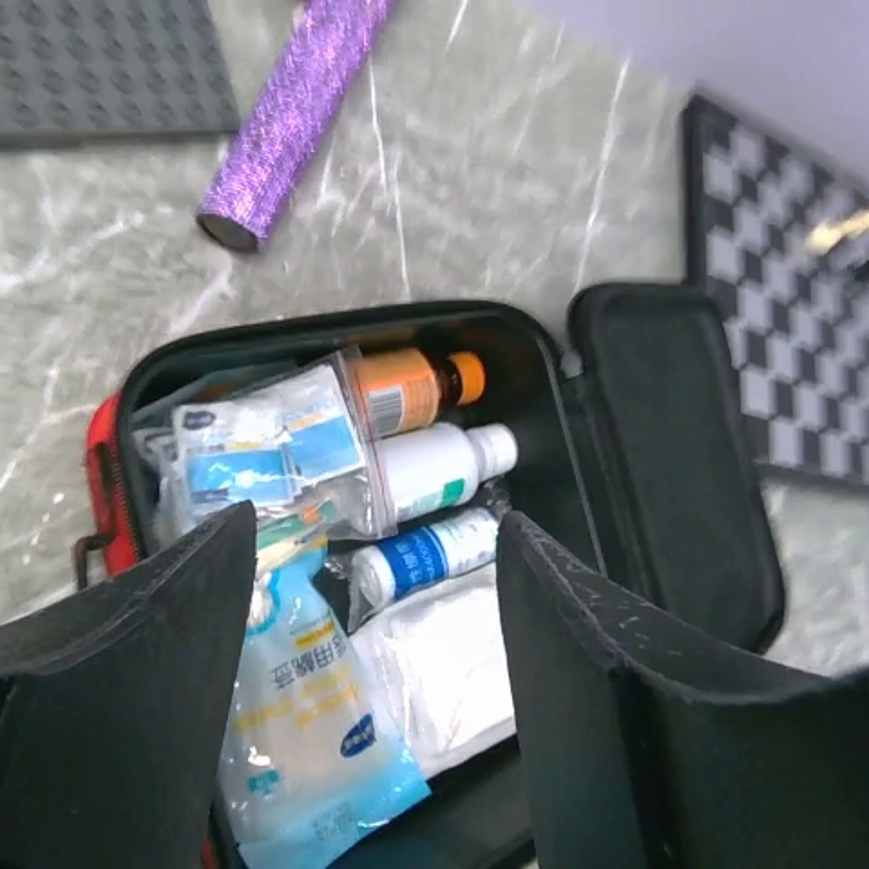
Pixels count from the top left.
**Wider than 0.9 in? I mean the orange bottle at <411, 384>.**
Yes

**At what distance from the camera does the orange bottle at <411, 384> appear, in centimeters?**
36.1 cm

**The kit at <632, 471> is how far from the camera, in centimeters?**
36.5 cm

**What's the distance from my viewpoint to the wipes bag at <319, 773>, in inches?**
13.3 in

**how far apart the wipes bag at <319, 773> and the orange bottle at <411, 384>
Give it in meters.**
0.194 m

